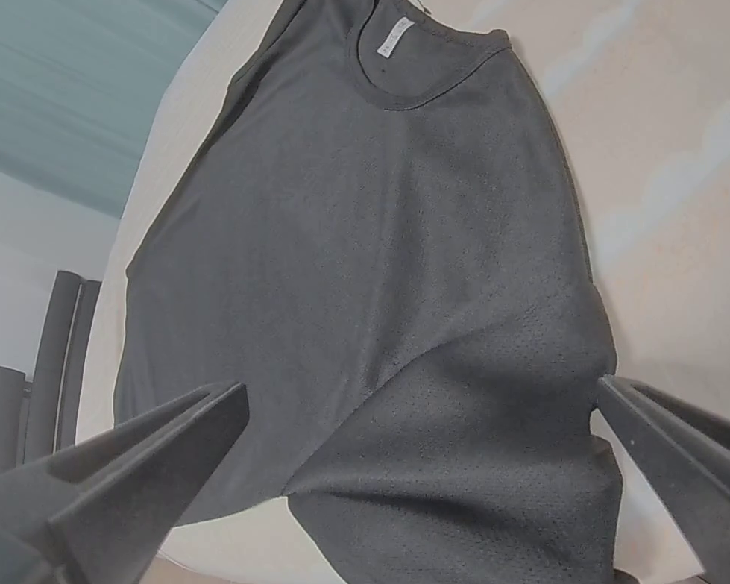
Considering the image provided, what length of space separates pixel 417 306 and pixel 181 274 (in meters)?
0.339

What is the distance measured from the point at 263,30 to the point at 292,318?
1.628 feet

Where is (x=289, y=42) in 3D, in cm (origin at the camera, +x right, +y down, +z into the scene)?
(-8.7, -25.8, 35.4)

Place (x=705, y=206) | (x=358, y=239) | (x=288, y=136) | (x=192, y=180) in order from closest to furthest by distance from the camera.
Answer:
(x=705, y=206) → (x=358, y=239) → (x=288, y=136) → (x=192, y=180)

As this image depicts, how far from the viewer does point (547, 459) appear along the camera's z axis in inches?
4.37

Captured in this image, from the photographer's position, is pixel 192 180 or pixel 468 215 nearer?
pixel 468 215

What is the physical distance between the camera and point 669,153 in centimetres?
10.3

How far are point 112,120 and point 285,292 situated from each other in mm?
2170

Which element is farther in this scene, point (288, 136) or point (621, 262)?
point (288, 136)

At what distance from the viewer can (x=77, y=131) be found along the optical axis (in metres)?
1.767

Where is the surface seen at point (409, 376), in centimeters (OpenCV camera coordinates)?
(1.7, 3.3, 15.3)

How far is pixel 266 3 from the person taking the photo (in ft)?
1.840

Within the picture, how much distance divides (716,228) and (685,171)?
0.023 meters

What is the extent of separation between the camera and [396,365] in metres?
0.173

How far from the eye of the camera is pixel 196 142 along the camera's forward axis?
56.3 cm

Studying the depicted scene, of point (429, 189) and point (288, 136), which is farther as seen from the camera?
point (288, 136)

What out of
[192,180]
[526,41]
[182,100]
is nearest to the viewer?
[526,41]

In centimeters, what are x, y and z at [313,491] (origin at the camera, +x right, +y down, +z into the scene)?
(-2.5, 9.2, 17.6)

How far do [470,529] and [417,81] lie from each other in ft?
0.720

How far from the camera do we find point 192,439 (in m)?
0.081

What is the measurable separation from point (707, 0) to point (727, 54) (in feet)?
0.100

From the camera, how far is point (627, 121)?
4.57 inches

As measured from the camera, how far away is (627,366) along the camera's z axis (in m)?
0.109
